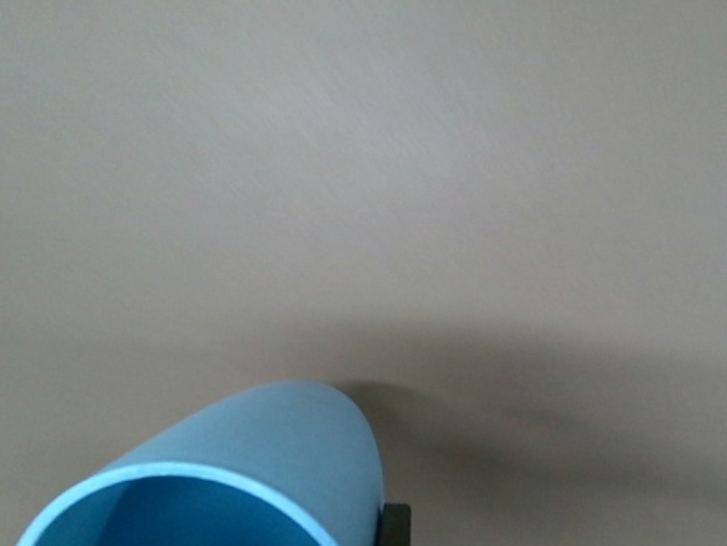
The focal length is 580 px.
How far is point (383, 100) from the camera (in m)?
0.252
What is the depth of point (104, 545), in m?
0.155
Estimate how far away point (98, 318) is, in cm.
27.3
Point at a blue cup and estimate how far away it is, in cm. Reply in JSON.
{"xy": [263, 485], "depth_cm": 11.7}
